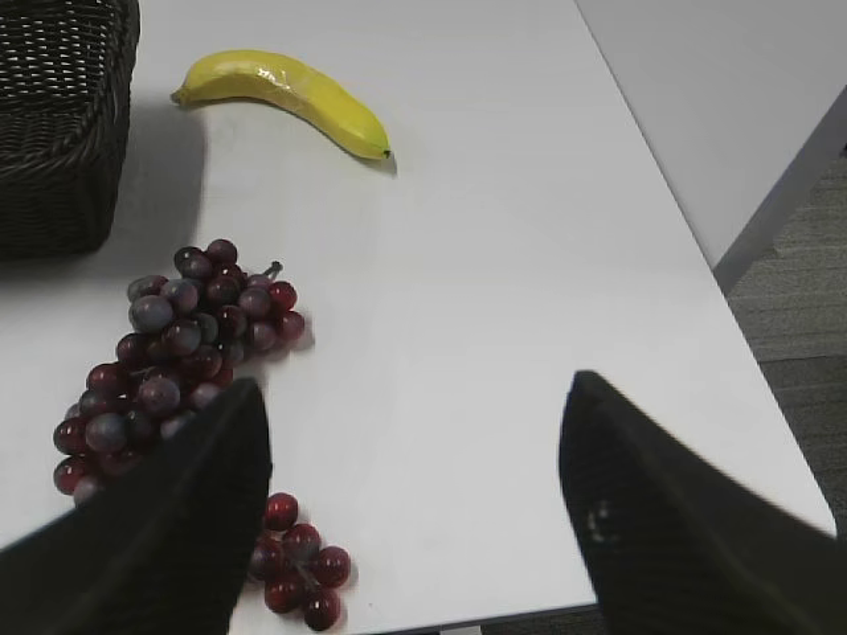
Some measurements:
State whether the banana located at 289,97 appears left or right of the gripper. Left.
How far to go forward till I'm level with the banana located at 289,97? Roughly 0.433 m.
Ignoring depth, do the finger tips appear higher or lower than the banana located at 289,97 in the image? Lower.
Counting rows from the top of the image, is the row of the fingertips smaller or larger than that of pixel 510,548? Smaller.
